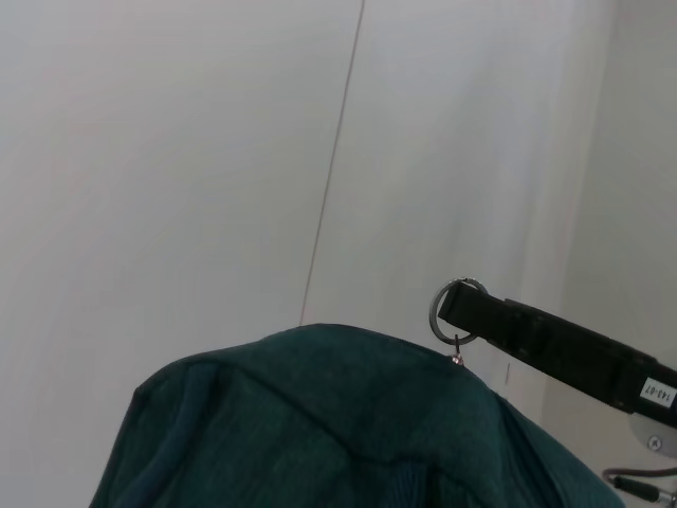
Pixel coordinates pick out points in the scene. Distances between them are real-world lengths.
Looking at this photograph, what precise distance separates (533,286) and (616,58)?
65.3 cm

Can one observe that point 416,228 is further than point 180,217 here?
Yes

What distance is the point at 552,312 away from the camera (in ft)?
4.904

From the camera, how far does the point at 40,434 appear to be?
407mm

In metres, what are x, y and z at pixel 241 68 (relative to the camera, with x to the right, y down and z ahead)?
(-0.071, -0.149, 0.510)

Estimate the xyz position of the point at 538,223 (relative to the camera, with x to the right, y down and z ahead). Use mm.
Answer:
(412, -66, 1288)

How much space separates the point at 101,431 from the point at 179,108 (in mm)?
232

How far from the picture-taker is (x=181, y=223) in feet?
1.576

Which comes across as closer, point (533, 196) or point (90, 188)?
point (90, 188)

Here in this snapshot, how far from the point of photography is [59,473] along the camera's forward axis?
1.388ft

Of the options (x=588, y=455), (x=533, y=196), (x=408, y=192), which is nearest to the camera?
(x=408, y=192)

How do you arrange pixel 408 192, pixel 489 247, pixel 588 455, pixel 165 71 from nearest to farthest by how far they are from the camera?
pixel 165 71, pixel 408 192, pixel 489 247, pixel 588 455

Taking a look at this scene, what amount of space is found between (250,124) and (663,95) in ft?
4.283

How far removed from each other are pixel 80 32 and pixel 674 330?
4.582 feet

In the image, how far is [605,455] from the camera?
57.28 inches

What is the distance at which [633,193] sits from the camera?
4.936ft

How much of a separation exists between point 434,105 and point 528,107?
38.5cm

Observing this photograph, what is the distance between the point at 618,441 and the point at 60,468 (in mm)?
1334

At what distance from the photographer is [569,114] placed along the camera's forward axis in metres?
1.355

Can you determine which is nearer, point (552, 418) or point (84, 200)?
point (84, 200)

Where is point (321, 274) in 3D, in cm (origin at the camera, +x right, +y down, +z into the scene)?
(-1.1, 1.8, 64.9)

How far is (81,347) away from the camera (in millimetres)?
423

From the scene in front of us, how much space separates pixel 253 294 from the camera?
0.563 m
